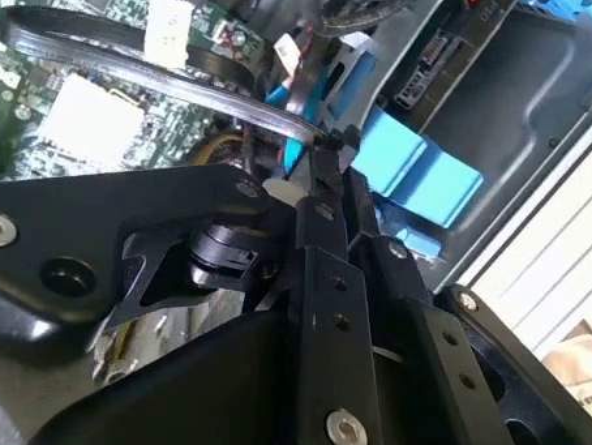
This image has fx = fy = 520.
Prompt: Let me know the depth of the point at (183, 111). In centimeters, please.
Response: Somewhere near 30.3 cm.

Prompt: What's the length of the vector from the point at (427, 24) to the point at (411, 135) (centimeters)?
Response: Close to 4.0 cm.

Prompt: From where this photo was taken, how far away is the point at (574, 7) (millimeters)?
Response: The point at (574, 7) sits about 187 mm away.

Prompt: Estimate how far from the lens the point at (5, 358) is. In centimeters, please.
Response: 6.6 cm or so.

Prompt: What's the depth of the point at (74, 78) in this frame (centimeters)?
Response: It's 27.8 cm away.

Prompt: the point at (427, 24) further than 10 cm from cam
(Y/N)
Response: Y.

